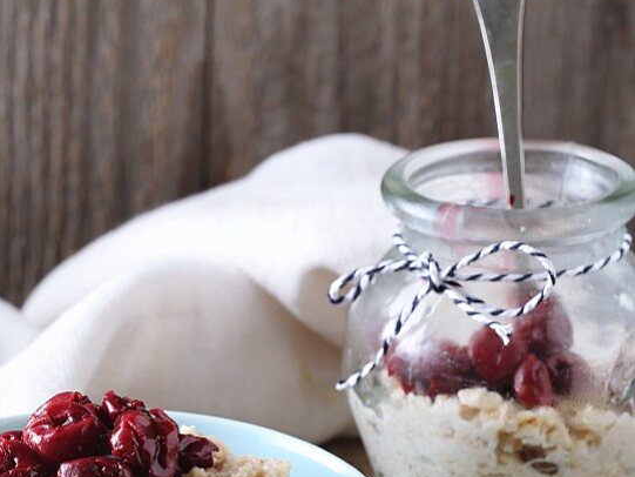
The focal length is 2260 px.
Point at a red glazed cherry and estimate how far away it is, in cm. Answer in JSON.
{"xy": [66, 429], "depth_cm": 53.0}
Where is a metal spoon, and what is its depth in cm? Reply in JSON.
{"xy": [504, 53], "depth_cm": 63.8}
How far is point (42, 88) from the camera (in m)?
0.835
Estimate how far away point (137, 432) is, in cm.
52.8
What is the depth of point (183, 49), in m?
0.835
